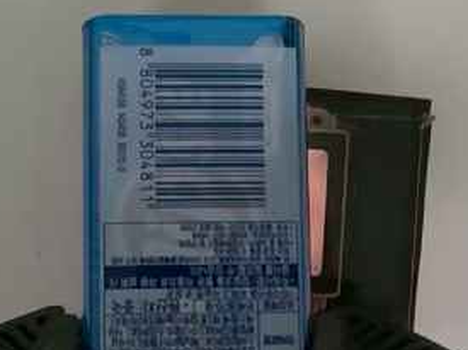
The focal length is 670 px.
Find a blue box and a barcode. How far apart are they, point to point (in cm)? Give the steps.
Blue box: pixel (206, 254), depth ≈ 11.6 cm
Barcode: pixel (208, 133), depth ≈ 11.5 cm
Difference in the image plane ≈ 2.1 cm
Depth difference = 11.6 − 11.5 = 0.1 cm
Straight-line distance = √(difference in the image plane² + depth difference²) = √(2.1² + 0.1²) = 2.1 cm
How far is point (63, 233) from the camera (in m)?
0.14
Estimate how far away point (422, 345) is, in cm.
10.9
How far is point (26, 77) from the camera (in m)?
0.14
